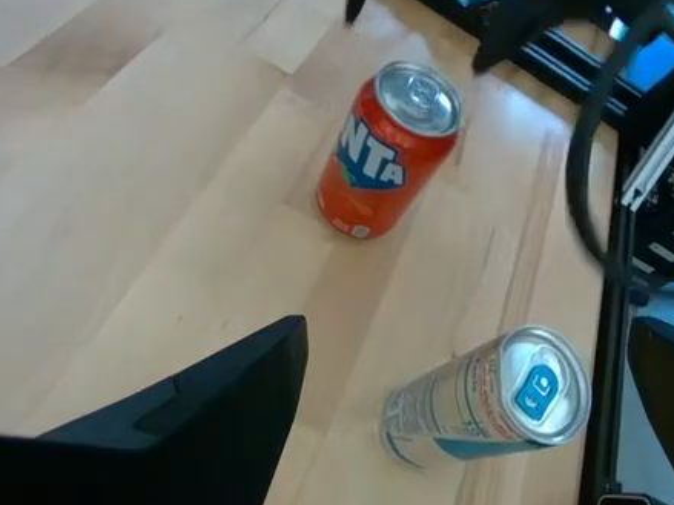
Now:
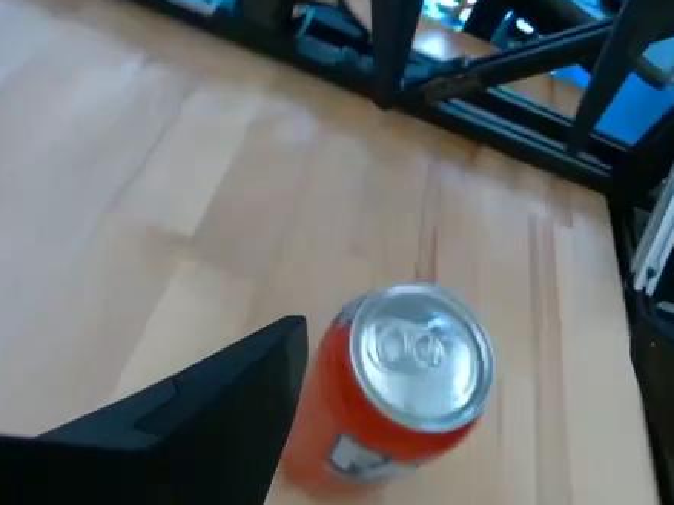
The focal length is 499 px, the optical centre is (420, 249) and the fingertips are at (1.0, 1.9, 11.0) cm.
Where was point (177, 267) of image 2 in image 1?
[277, 92]
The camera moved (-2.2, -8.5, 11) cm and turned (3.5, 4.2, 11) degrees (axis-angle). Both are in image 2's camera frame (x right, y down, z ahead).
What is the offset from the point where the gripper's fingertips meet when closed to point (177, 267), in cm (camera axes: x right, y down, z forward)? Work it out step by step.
Match in image 1: (277, 92)
Lens distortion: small
Without the rotation = (277, 92) rotated by (-3.5, -4.2, -11) degrees = (214, 155)
Disparity in y = 155 - 267 = -112 px
Pixels from centre = 155 - 249 = -94 px
Depth = (focal length * move down - pixels from centre * move ahead) / disparity = (499 * (-8.5) - (-94) * 11) / (-112) = (-4241.5 - (-1034)) / (-112) = -3207.5 / (-112) = 28.6 cm
Right of the camera = (x - centre x) * depth / focal length = (177 - 420) * 28.6 / 499 = -13.9 cm
Down from the camera = (y - centre y) * depth / focal length = (267 - 249) * 28.6 / 499 = 1.0 cm
Offset = (right, down, depth) - fingertips = (-13.9, 1.0, 28.6) - (1.0, 1.9, 11.0) = (-14.9, -0.9, 17.6) cm
Between the fingers? no
